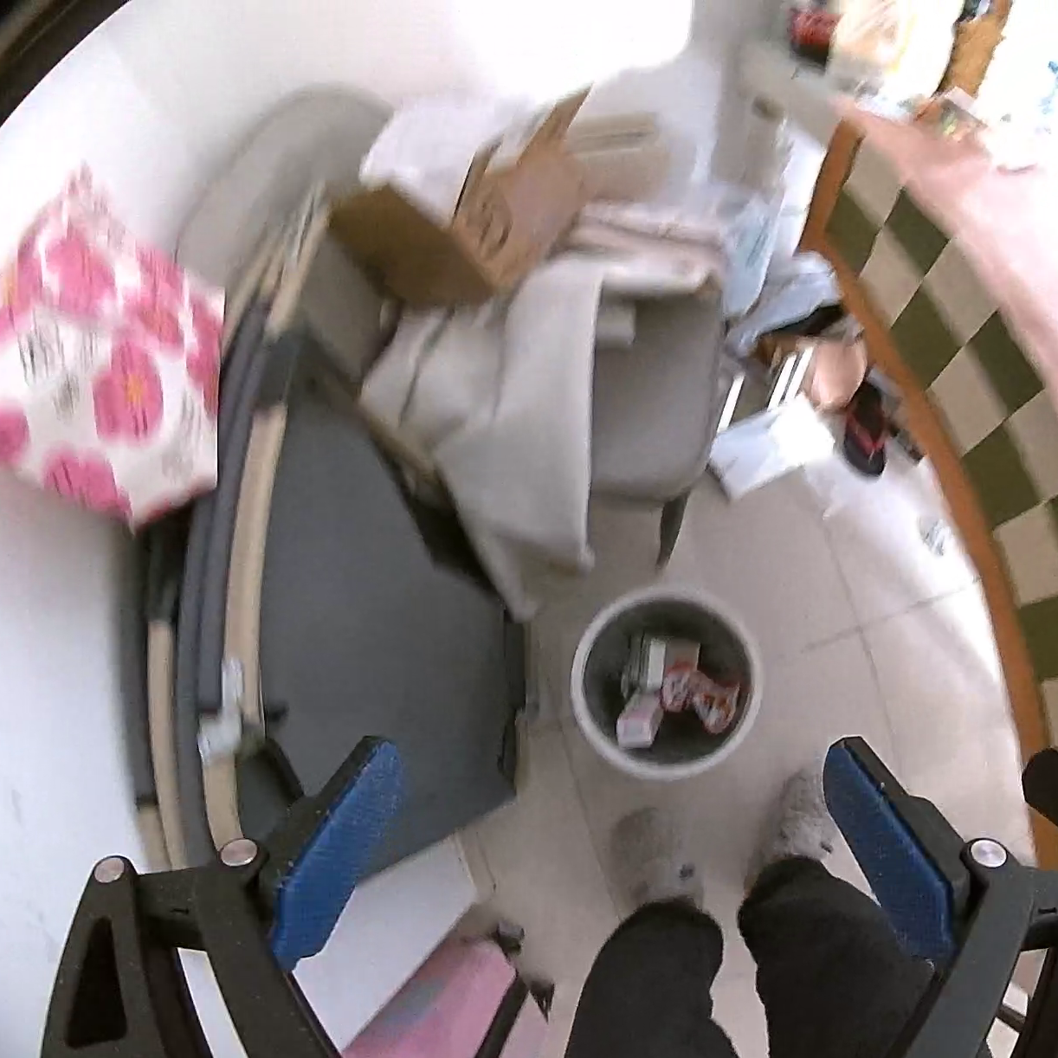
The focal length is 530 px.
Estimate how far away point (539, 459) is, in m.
0.511
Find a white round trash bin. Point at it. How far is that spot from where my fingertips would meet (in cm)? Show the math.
Where the fingertips would meet: at (606, 719), depth ~ 13.1 cm
White round trash bin: at (684, 748), depth ~ 69.5 cm
Forward = object depth - fingertip depth = 69.5 - 13.1 = 56.4 cm
Right of the fingertips ~ 10.5 cm
Down from the fingertips ~ 19.3 cm
Total distance = sqrt(forward**2 + right**2 + down**2) = sqrt(56.4**2 + 10.5**2 + 19.3**2) = 60.5 cm
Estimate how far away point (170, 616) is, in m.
0.246
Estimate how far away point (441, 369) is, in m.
0.487
